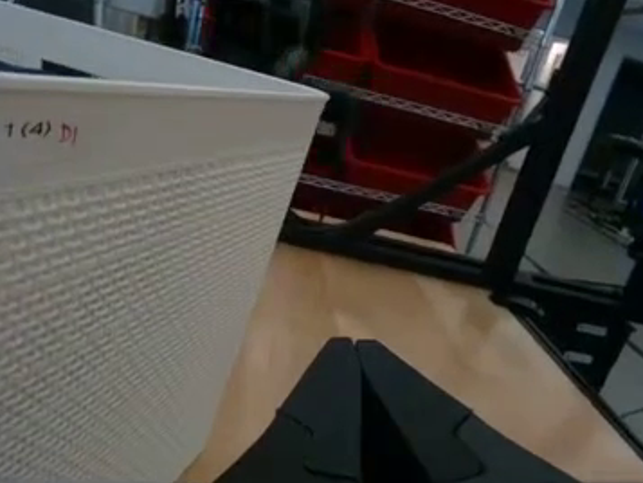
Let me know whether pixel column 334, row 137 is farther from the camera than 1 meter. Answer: no
